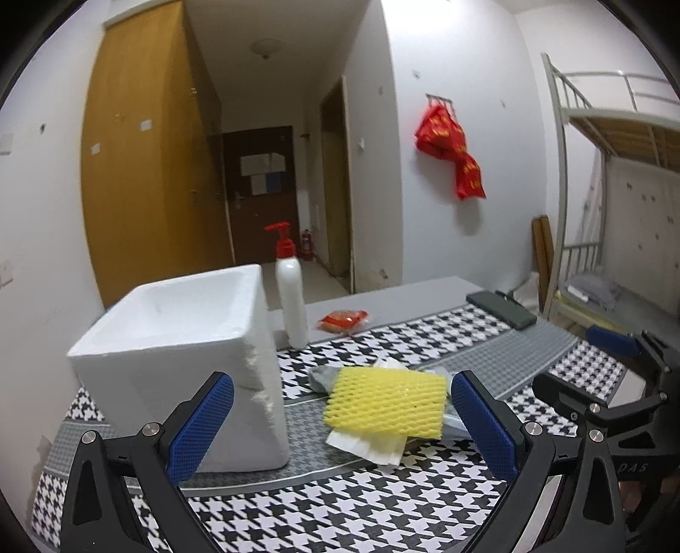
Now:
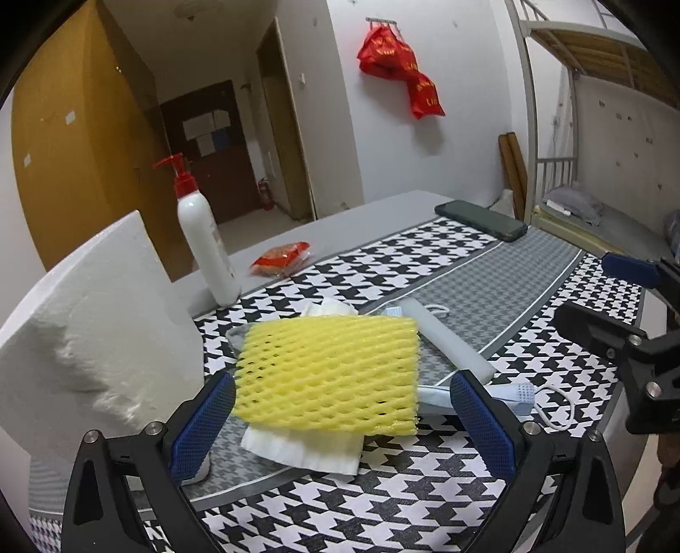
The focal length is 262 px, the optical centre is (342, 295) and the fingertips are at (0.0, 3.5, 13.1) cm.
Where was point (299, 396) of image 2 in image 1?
[375, 412]
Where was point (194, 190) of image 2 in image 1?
[292, 255]
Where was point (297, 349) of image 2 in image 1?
[375, 385]
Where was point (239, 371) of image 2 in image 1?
[333, 394]
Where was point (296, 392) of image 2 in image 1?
[374, 409]
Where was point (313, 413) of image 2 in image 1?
[383, 422]
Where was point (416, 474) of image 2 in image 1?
[433, 472]
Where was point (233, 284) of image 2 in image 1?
[307, 334]
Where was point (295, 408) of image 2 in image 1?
[372, 418]
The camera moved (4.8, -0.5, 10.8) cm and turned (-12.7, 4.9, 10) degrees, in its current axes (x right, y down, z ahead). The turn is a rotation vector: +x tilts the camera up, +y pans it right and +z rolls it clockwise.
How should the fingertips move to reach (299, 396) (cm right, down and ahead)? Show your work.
Same point in image 1: (375, 412)
Lens distortion: too large to triangulate
Depth ≈ 13.3 cm
Right of the camera ≈ -2.3 cm
Down from the camera ≈ 5.4 cm
From the fingertips = (right, down, depth) - fingertips = (-2.3, 5.4, 13.3) - (0.0, 3.5, 13.1) = (-2.3, 1.9, 0.2) cm
Would the fingertips close on that exact spot? no
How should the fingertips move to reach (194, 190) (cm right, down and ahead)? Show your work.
Same point in image 1: (292, 255)
Lens distortion: too large to triangulate
Depth ≈ 25.0 cm
Right of the camera ≈ -17.0 cm
Down from the camera ≈ -12.1 cm
From the fingertips = (right, down, depth) - fingertips = (-17.0, -12.1, 25.0) - (0.0, 3.5, 13.1) = (-17.0, -15.6, 11.9) cm
Would the fingertips close on that exact spot? no
